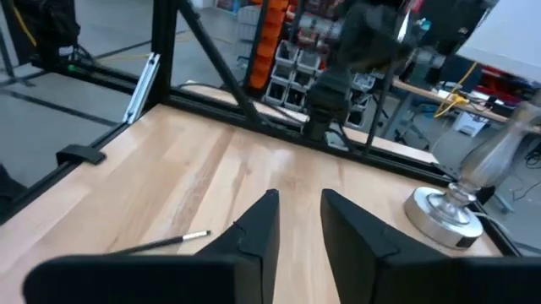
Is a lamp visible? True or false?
True.
